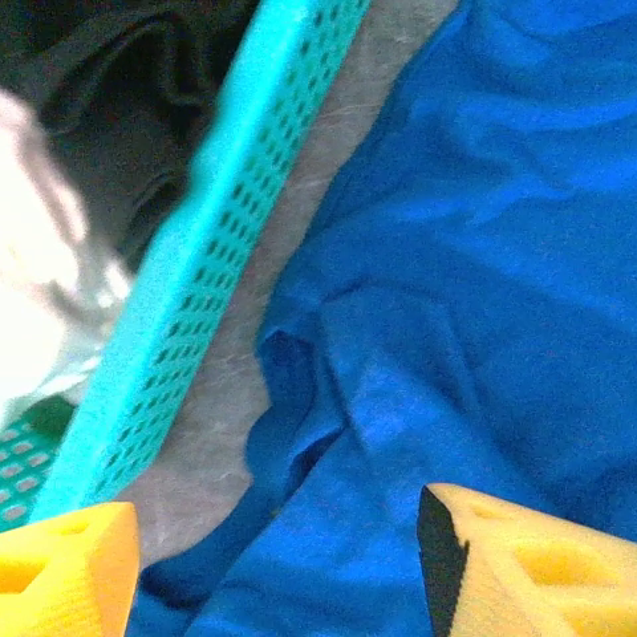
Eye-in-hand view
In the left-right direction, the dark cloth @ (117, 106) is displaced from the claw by 4.1 centimetres to the left.
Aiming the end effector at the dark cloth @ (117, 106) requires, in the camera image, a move up.
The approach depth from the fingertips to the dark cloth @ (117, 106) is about 7.2 centimetres.
